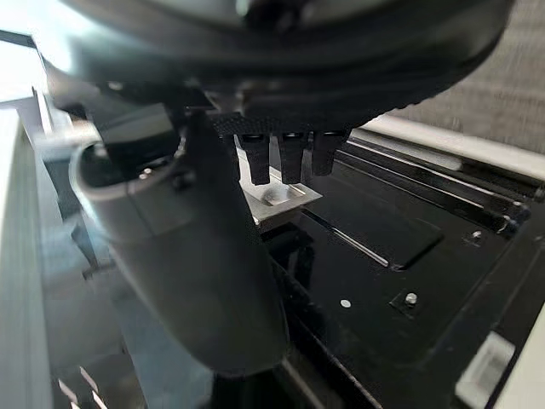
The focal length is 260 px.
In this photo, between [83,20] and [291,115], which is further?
[291,115]

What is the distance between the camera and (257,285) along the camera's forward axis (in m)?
0.069

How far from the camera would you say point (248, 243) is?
0.064 meters

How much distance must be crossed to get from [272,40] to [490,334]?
0.690 feet

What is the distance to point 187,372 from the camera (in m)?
0.133

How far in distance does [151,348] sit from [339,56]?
0.163 m

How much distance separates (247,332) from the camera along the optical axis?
0.073 m

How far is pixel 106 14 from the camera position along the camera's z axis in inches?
1.54

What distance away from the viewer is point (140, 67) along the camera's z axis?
45mm

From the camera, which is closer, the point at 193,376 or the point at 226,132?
the point at 226,132

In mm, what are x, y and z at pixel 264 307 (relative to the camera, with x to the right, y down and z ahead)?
(-3, 27, 73)

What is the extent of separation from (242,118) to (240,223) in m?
0.029

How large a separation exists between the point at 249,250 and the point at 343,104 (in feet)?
0.135

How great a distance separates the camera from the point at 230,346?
0.242 feet

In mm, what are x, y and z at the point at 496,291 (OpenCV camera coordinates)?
(165, 61, 193)

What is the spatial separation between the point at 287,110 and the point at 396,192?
0.281 metres

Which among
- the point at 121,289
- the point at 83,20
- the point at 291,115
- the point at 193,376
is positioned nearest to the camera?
the point at 83,20

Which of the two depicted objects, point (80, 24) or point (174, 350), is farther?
point (174, 350)

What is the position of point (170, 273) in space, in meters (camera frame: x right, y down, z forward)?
(-0.023, 0.014, 0.057)

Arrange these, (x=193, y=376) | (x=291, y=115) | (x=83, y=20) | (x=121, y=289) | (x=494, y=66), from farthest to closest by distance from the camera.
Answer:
(x=494, y=66) > (x=121, y=289) > (x=193, y=376) > (x=291, y=115) > (x=83, y=20)

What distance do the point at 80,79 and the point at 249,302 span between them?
6.0cm

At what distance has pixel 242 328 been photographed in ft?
0.234

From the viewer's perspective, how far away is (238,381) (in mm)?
128
